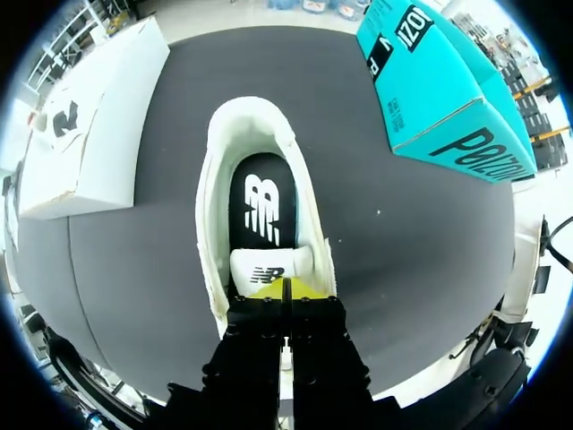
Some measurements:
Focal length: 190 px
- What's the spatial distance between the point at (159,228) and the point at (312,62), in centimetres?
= 31.0
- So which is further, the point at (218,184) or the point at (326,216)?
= point at (326,216)
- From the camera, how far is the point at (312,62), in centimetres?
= 22.0
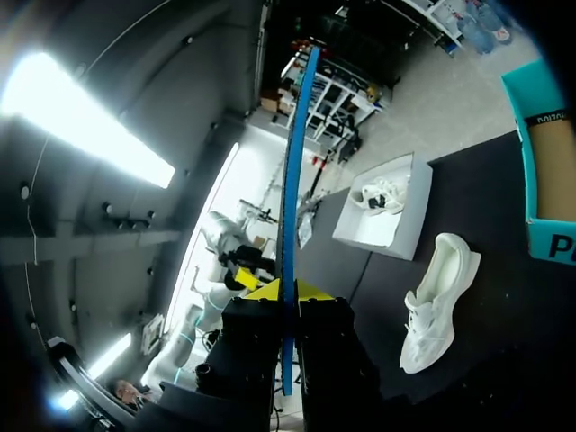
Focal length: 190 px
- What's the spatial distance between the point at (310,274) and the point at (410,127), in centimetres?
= 215.0
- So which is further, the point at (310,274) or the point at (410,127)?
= point at (410,127)
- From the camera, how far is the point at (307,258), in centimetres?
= 126.1
